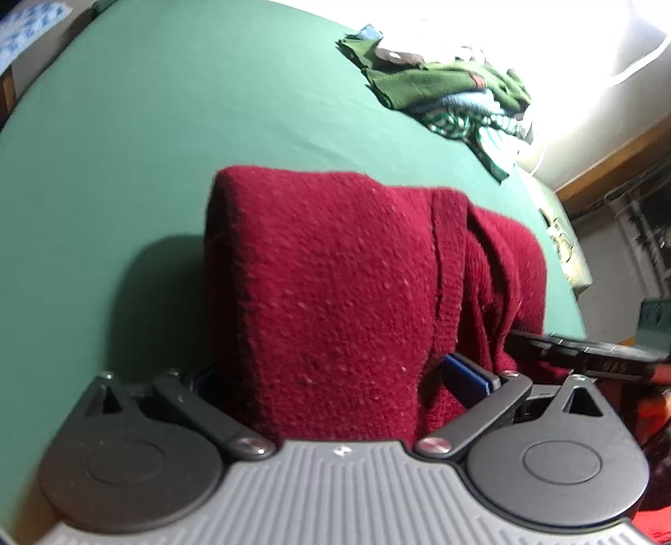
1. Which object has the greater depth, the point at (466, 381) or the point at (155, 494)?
the point at (466, 381)
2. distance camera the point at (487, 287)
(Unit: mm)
177mm
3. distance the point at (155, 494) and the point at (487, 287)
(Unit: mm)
186mm
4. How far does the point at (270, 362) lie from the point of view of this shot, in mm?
98mm
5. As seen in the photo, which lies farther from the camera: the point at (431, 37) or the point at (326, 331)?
the point at (431, 37)
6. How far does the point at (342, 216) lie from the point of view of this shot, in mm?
124mm
